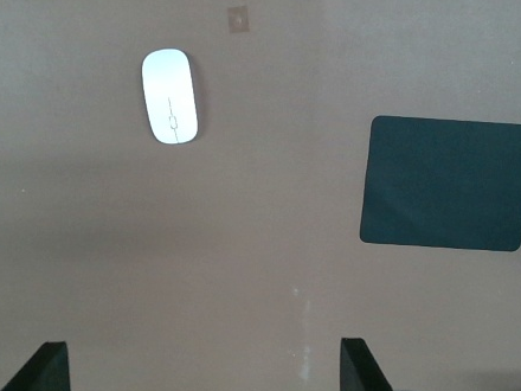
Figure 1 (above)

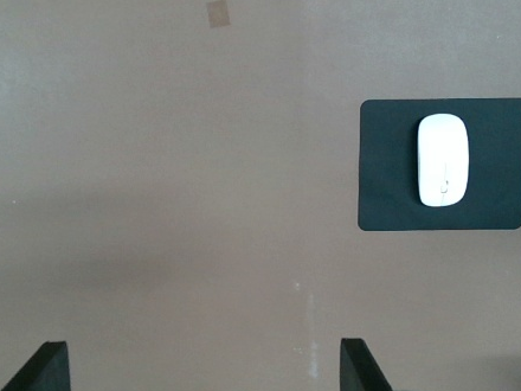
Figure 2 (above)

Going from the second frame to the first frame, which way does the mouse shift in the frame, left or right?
left
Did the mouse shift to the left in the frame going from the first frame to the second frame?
no
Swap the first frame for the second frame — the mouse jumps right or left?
right
